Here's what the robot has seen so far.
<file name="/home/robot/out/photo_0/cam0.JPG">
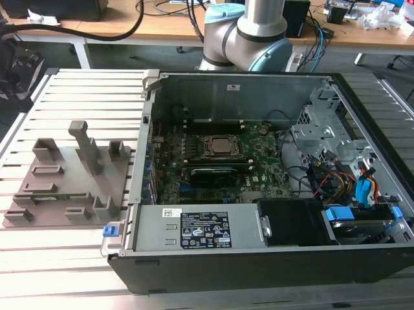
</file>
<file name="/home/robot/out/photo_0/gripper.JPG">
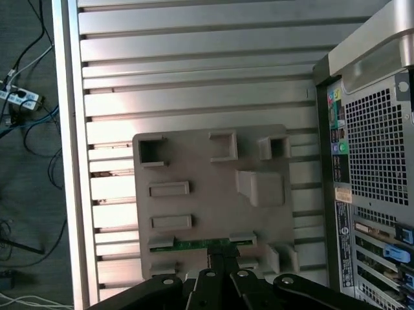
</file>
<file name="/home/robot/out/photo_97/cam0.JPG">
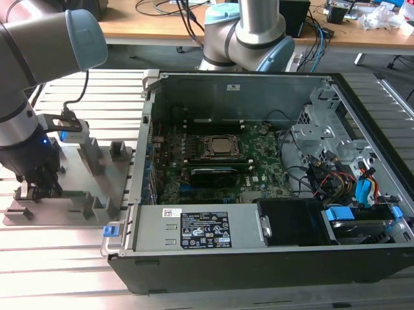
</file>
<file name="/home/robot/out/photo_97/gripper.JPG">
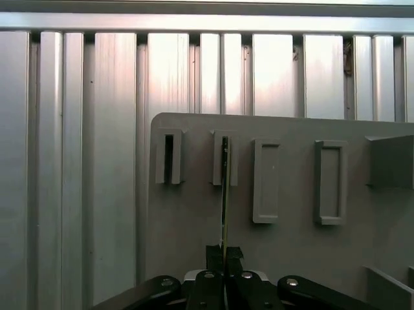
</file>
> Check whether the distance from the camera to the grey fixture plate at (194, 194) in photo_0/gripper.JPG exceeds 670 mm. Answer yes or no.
no
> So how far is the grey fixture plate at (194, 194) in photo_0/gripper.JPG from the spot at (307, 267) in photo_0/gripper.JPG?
about 194 mm
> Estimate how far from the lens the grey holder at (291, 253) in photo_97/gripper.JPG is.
about 184 mm
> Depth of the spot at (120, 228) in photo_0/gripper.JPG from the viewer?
about 364 mm
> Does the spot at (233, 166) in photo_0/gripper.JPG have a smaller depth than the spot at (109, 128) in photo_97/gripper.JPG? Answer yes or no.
no
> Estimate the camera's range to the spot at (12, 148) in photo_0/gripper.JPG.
about 1175 mm
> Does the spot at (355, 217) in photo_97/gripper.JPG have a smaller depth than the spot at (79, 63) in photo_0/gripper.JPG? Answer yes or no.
yes
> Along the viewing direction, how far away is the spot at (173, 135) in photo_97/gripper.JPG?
about 166 mm
